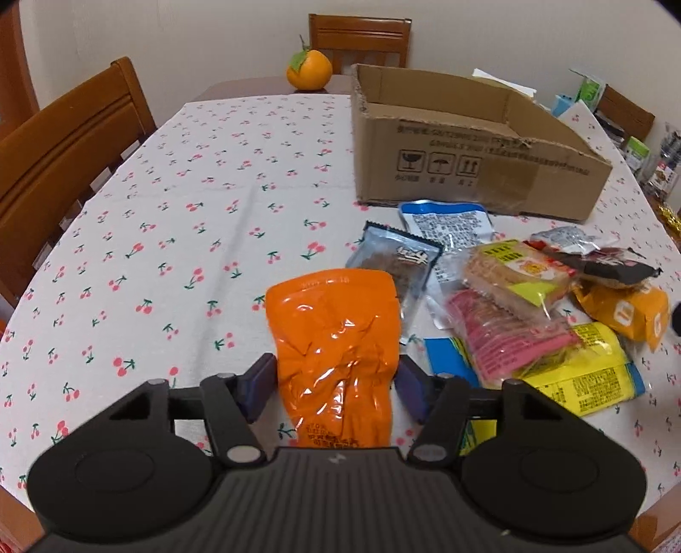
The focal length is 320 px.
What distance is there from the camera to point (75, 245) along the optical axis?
0.727 ft

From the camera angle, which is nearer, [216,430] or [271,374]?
[216,430]

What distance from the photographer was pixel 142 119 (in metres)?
0.406

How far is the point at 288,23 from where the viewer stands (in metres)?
0.900

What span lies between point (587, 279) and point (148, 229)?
0.349 metres

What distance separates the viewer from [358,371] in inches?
5.27

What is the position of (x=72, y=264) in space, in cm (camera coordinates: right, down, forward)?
(-23.3, -1.9, 20.7)

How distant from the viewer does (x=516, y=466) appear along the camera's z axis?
0.049 metres

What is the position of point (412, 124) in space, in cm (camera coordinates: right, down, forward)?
(5.2, -11.1, 19.3)

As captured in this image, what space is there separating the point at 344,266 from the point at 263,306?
0.059 metres

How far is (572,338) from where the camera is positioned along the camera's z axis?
134mm

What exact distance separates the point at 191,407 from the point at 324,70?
0.540 metres

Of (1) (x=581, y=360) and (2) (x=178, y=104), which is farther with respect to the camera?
(2) (x=178, y=104)

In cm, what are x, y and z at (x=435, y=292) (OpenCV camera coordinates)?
(6.1, 0.4, 19.0)

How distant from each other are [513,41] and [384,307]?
57.36 inches

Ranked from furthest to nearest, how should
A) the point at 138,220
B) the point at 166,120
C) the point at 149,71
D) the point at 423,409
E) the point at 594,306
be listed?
the point at 166,120
the point at 149,71
the point at 138,220
the point at 594,306
the point at 423,409

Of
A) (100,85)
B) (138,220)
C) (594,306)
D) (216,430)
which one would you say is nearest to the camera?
(216,430)

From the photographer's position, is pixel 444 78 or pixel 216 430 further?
pixel 444 78

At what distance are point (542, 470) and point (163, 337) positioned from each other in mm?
192

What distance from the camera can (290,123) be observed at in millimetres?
364

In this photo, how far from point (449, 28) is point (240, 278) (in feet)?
4.368

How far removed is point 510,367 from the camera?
0.126m

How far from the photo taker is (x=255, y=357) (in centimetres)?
16.6
